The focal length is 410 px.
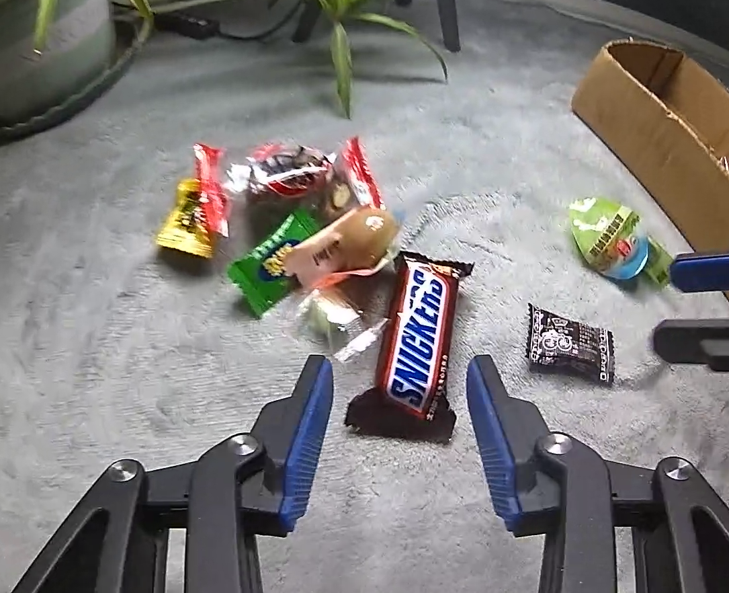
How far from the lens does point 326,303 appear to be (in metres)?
0.175

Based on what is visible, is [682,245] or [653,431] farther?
[682,245]

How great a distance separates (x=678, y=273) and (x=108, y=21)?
1.287ft

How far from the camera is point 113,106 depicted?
230 mm

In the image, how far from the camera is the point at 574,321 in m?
0.186

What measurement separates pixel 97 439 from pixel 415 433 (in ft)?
0.440

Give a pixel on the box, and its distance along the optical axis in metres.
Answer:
(664, 128), 0.196 metres

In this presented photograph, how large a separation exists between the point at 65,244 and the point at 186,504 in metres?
0.181

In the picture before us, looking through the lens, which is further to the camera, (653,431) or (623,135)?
(623,135)

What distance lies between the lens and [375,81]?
258mm

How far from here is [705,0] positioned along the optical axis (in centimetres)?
37.3

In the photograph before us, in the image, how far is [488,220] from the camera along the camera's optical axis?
8.25 inches

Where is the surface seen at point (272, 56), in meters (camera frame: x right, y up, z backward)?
(-0.072, 0.176, -0.265)

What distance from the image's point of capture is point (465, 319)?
18.2 centimetres

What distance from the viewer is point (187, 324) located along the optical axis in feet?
0.556

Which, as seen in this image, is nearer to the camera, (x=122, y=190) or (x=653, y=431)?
(x=653, y=431)

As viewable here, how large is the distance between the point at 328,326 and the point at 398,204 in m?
0.077

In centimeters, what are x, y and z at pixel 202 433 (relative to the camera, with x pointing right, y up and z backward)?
(-6.5, -5.5, -14.9)
